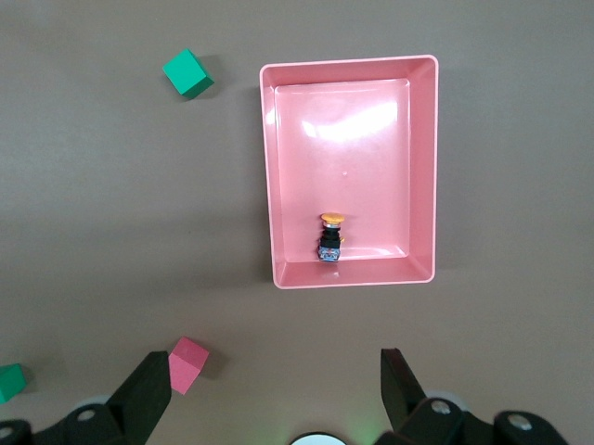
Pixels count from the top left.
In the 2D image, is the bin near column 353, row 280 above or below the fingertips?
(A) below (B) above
B
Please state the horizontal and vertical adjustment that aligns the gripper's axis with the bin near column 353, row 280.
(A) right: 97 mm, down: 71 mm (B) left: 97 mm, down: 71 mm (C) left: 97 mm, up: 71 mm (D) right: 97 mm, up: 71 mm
A
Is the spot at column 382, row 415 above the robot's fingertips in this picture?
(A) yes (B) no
B
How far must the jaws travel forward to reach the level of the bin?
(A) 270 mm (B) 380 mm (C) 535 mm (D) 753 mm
B
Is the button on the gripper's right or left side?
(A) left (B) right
B
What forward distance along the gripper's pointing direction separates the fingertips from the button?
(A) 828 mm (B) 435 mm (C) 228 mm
B
